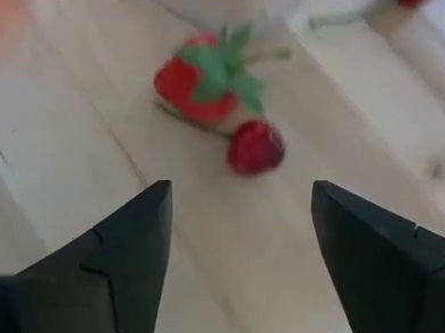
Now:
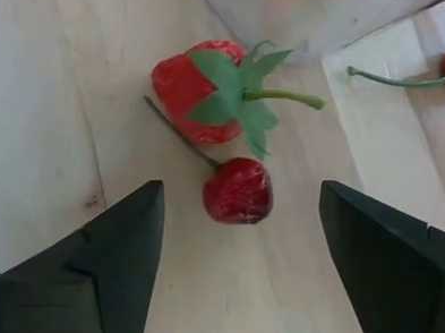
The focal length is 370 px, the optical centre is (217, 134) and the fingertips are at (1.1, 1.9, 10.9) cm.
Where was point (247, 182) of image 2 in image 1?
[257, 139]
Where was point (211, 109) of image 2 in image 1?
[206, 89]
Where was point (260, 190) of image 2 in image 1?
[270, 140]
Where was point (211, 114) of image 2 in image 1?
[208, 93]
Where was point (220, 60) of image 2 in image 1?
[200, 49]
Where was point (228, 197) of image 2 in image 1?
[246, 155]
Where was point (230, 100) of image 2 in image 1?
[218, 77]
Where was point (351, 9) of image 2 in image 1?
out of view
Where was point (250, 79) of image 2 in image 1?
[229, 55]
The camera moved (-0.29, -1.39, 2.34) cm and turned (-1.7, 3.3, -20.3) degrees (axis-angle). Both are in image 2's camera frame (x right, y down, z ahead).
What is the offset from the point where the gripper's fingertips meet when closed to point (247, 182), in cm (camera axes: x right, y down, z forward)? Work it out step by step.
Same point in image 1: (257, 139)
Lens distortion: small
Corrected for the turn = (257, 139) rotated by (1.7, -3.3, 20.3) degrees = (234, 138)
Disparity in y = 138 - 182 = -44 px
Pixels from centre = 138 - 134 = 4 px
Depth = (focal length * move down - pixels from centre * move ahead) / disparity = (370 * (-1.39) - 4 * 2.34) / (-44) = (-514.3 - 9.36) / (-44) = -523.66 / (-44) = 11.9 cm
Right of the camera = (x - centre x) * depth / focal length = (247 - 217) * 11.9 / 370 = 1.0 cm
Down from the camera = (y - centre y) * depth / focal length = (182 - 134) * 11.9 / 370 = 1.5 cm
Offset = (right, down, depth) - fingertips = (1.0, 1.5, 11.9) - (1.1, 1.9, 10.9) = (-0.1, -0.4, 1.0) cm
Is that point where the fingertips would close? maybe
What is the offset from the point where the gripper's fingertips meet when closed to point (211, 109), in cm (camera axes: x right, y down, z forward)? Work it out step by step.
Same point in image 1: (206, 89)
Lens distortion: small
Corrected for the turn = (206, 89) rotated by (1.7, -3.3, 20.3) degrees = (203, 73)
Disparity in y = 73 - 109 = -36 px
Pixels from centre = 73 - 134 = -61 px
Depth = (focal length * move down - pixels from centre * move ahead) / disparity = (370 * (-1.39) - (-61) * 2.34) / (-36) = (-514.3 - (-142.74)) / (-36) = -371.56 / (-36) = 10.3 cm
Right of the camera = (x - centre x) * depth / focal length = (211 - 217) * 10.3 / 370 = -0.2 cm
Down from the camera = (y - centre y) * depth / focal length = (109 - 134) * 10.3 / 370 = -0.7 cm
Offset = (right, down, depth) - fingertips = (-0.2, -0.7, 10.3) - (1.1, 1.9, 10.9) = (-1.3, -2.6, -0.6) cm
Is that point where the fingertips would close? no
